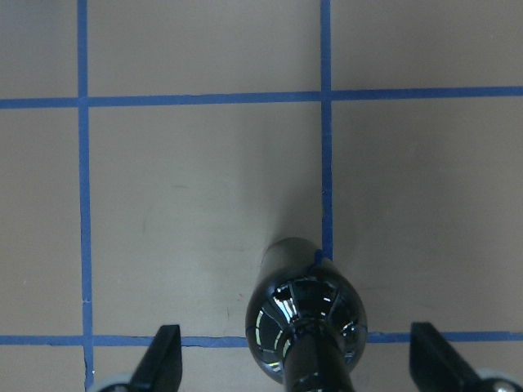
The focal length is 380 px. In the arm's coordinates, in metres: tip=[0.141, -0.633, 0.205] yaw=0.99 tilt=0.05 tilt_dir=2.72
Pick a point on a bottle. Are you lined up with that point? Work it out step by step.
Bottle: pixel (306, 320)
Spot straight below the gripper: (285, 289)
Offset right in the picture ≈ 0.011 m
Offset up in the picture ≈ -0.013 m
Picture right, in the arm's axes = (cos(yaw), sin(yaw)) = (cos(0.99), sin(0.99)) = (0.549, 0.836)
Picture up, in the arm's axes = (-sin(yaw), cos(yaw)) = (-0.836, 0.549)
Move = offset right × picture right + offset up × picture up = 0.011 × (0.549, 0.836) + (-0.013) × (-0.836, 0.549) = (0.017, 0.002) m
Target = tip + move = (0.141, -0.633) + (0.017, 0.002) = (0.158, -0.631) m
Length of the move = √(0.017² + 0.002²) = 0.017 m
Lined up (within 0.02 m)? 0.017 < 0.02, so yes
